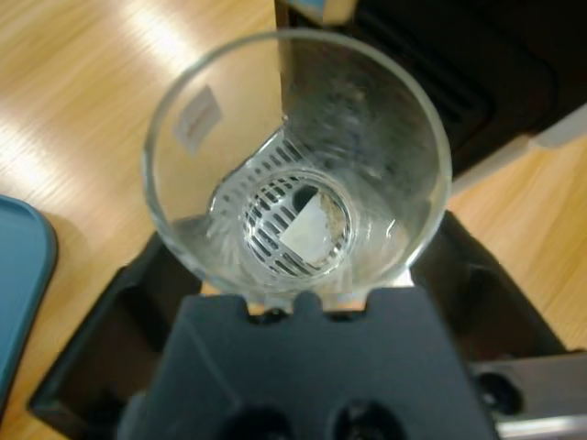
the spot at pixel <8, 98> camera range = 18 cm
camera proximity the spot at pixel <278, 235> vs the spot at pixel <484, 277> = the spot at pixel <484, 277>
the spot at pixel <97, 197> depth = 17 cm
true distance the spot at pixel <64, 123> to the spot at pixel <278, 235> = 17 cm
the spot at pixel <91, 40> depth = 19 cm
